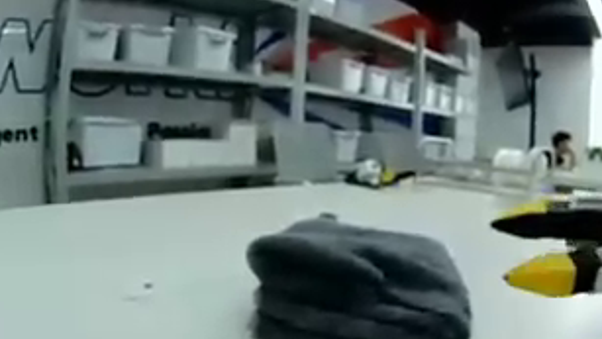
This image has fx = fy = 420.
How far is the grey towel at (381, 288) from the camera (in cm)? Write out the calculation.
Real size ≈ 17.1 cm
Edges: (259, 279), (468, 296)
Size in pixels = √((468 - 259)² + (296 - 279)²) = 210 px
Distance from the camera = focal length × real size / size in pixels = 420 × 17.1 / 210 = 34.2 cm
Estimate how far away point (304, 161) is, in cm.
248.4
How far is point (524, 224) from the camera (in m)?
0.309
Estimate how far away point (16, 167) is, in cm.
195.8
